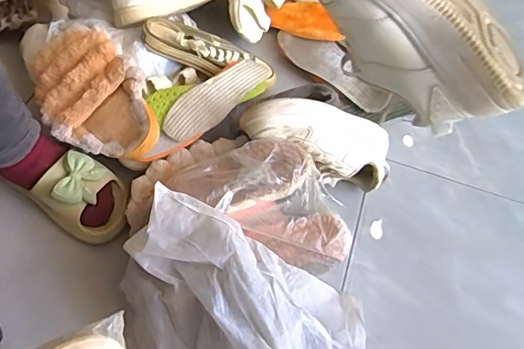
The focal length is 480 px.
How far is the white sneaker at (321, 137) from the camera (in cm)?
72.2
